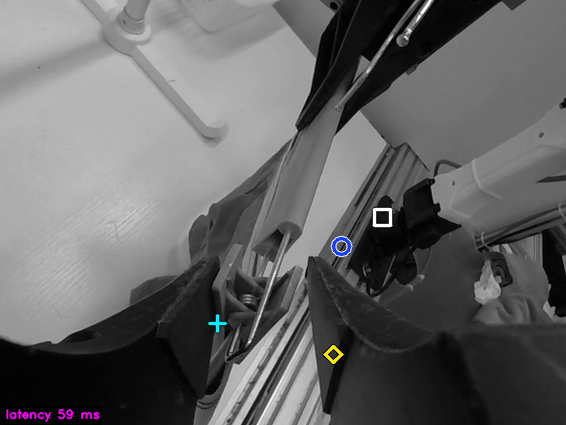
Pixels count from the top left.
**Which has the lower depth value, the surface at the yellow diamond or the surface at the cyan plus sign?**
surface at the yellow diamond

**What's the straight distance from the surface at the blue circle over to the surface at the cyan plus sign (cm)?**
49.1

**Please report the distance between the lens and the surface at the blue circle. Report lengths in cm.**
60.7

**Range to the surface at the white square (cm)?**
65.9

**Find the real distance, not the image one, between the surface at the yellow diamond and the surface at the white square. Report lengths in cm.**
60.8

